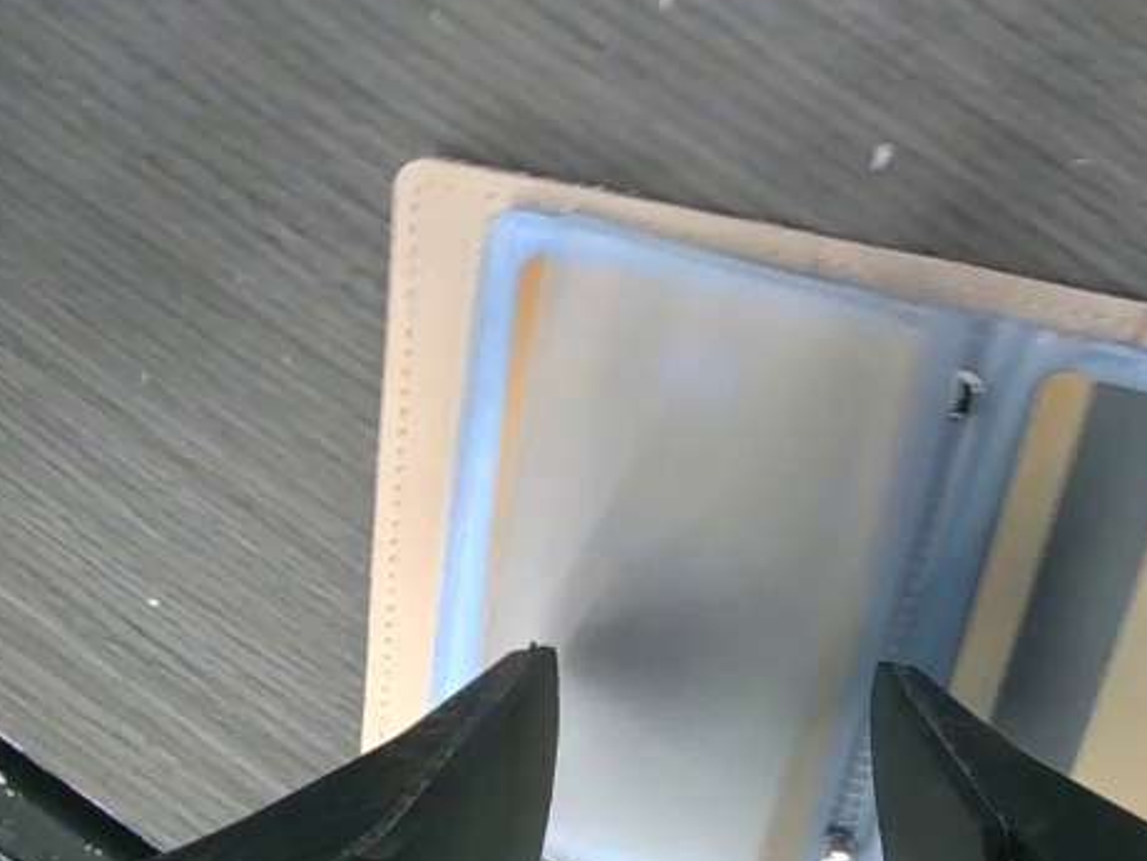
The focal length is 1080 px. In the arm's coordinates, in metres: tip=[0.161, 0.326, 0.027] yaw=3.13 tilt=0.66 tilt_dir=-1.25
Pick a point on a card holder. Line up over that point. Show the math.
Card holder: at (809, 476)
Going straight down, the gripper lands at: (712, 669)
Gap right in the picture ≈ 0.014 m
Gap up in the picture ≈ 0.029 m
Picture right, in the arm's axes = (cos(yaw), sin(yaw)) = (cos(3.13), sin(3.13)) = (-1.000, 0.012)
Picture up, in the arm's axes = (-sin(yaw), cos(yaw)) = (-0.012, -1.000)
Move = gap right × picture right + gap up × picture up = 0.014 × (-1.000, 0.012) + 0.029 × (-0.012, -1.000) = (-0.014, -0.029) m
Goal = tip + move = (0.161, 0.326) + (-0.014, -0.029) = (0.147, 0.297) m
Length of the move = √((-0.014)² + (-0.029)²) = 0.032 m
Lined up before moving (within 0.02 m)? 0.032 ≥ 0.02, so no
